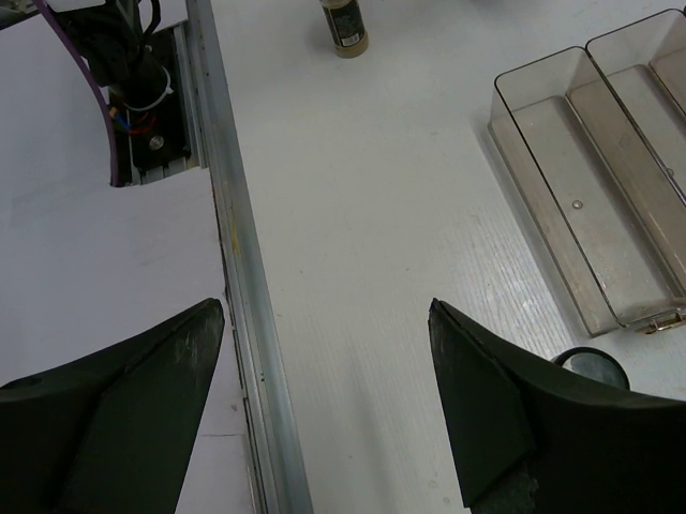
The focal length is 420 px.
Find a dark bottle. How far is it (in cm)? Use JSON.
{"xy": [345, 26], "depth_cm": 43.7}
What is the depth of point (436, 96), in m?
0.434
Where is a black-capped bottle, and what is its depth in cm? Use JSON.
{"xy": [592, 367], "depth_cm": 23.5}
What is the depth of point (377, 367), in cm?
36.3
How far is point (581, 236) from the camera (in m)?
0.358
